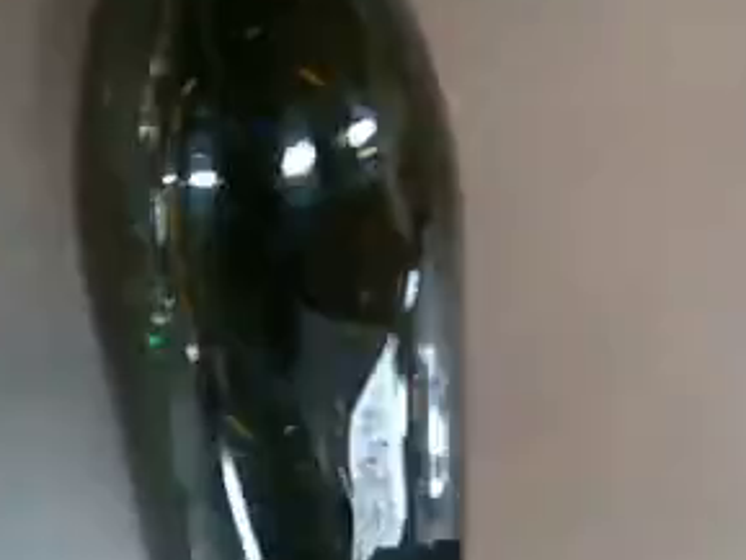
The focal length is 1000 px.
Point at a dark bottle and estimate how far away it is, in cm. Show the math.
Location: (267, 143)
Edges: (80, 154), (452, 149)
Size in pixels = sqrt((452 - 80)^2 + (154 - 149)^2) = 372 px
True size ≈ 7.5 cm
Distance = focal length * true size / size in pixels = 1000 * 7.5 / 372 = 20.2 cm
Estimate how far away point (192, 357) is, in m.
0.203
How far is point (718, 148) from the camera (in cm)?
31.5
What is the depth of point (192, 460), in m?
0.211
